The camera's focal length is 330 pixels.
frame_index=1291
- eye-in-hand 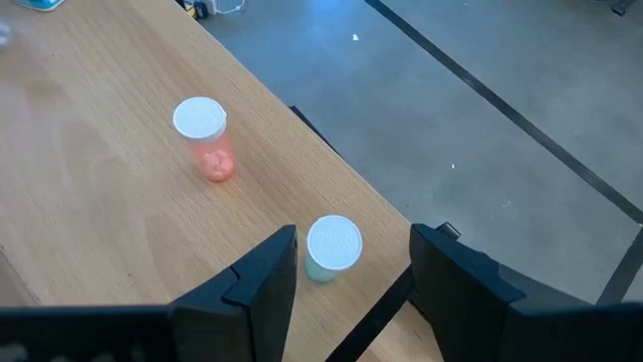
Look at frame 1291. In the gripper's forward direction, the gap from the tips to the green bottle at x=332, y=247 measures 1.4 inches.
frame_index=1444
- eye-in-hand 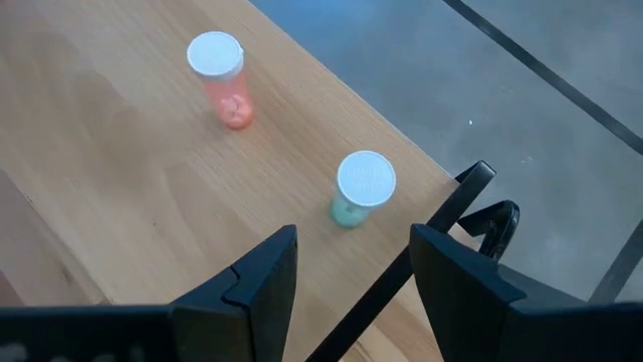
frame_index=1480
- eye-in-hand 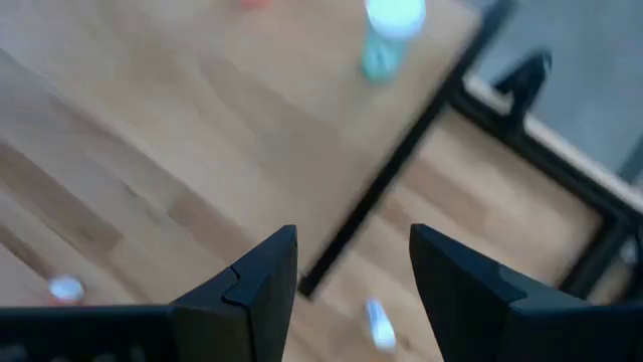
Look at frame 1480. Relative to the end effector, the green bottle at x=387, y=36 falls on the right.
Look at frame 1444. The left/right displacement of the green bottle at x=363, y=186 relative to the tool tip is 0.2 inches right.
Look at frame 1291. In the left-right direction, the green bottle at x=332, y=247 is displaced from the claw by 0.4 inches left.
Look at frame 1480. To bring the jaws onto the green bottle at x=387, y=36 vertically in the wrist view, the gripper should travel 2.6 inches up.
